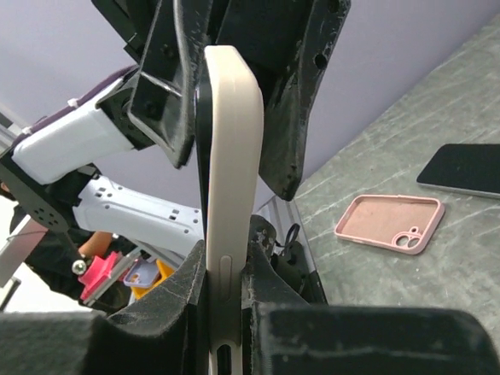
In the camera's view, which way, right or left, should the phone be pushed to move it toward the gripper?
=> Left
Imagine arms parked at each side of the frame. Which arm, left or right, would need to stretch less to reach the phone?
=> Right
